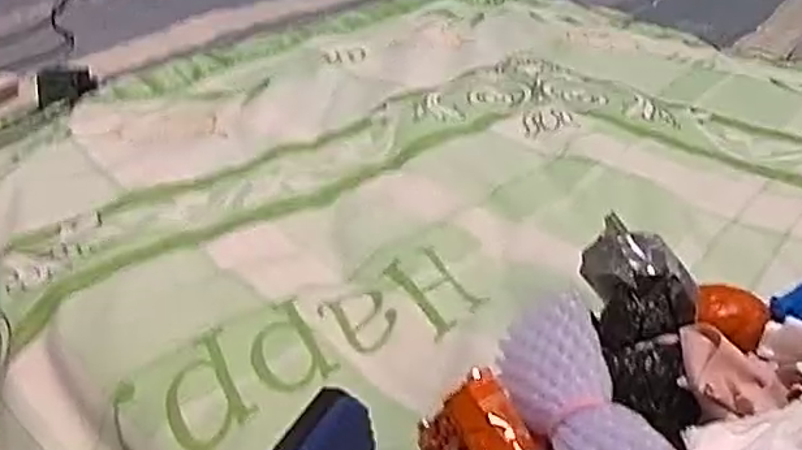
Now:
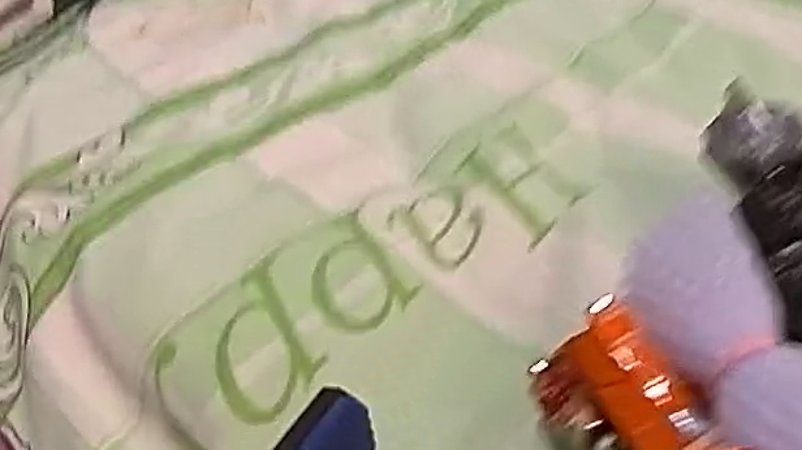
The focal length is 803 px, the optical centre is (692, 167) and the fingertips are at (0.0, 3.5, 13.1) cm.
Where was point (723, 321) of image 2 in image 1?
[565, 384]
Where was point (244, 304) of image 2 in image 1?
[193, 362]
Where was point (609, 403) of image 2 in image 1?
[474, 447]
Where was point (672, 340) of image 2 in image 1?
[525, 399]
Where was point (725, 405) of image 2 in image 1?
[560, 448]
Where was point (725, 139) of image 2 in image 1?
[602, 258]
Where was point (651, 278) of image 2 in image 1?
[517, 354]
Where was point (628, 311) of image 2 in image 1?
[496, 378]
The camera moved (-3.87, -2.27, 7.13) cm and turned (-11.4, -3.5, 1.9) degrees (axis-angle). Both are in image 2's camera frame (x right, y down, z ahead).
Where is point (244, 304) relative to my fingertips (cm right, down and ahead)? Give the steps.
Same point in image 1: (193, 362)
Lens distortion: too large to triangulate
Depth ≈ 30.1 cm
Right of the camera ≈ -19.2 cm
Down from the camera ≈ 5.9 cm
From the fingertips = (right, down, depth) - fingertips = (-19.2, 5.9, 30.1) - (0.0, 3.5, 13.1) = (-19.2, 2.4, 17.0) cm
Would the fingertips close on that exact spot? no
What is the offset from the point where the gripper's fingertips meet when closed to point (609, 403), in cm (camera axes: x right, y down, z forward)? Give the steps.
Same point in image 1: (474, 447)
Lens distortion: too large to triangulate
Depth ≈ 24.7 cm
Right of the camera ≈ -2.7 cm
Down from the camera ≈ 7.5 cm
From the fingertips = (right, down, depth) - fingertips = (-2.7, 7.5, 24.7) - (0.0, 3.5, 13.1) = (-2.7, 4.0, 11.6) cm
Would the fingertips close on that exact spot? no
